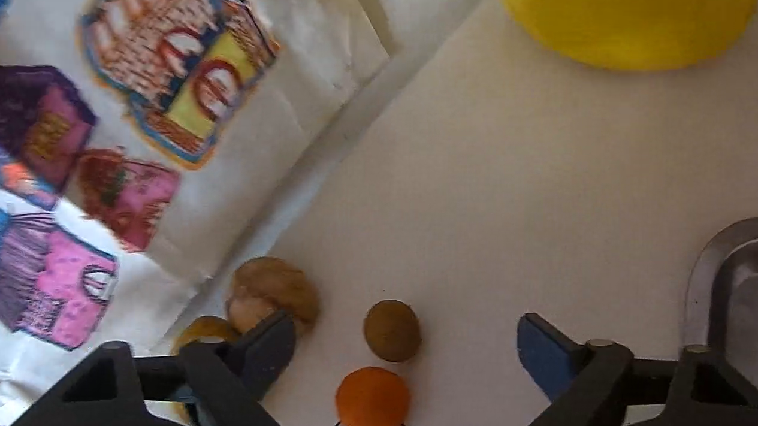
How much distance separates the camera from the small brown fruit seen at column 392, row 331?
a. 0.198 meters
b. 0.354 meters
a
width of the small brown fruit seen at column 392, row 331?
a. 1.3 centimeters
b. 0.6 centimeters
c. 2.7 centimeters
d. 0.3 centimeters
c
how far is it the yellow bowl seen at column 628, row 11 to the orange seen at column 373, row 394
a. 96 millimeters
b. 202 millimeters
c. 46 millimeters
b
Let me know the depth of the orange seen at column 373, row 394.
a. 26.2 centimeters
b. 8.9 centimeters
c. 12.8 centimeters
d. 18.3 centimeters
d
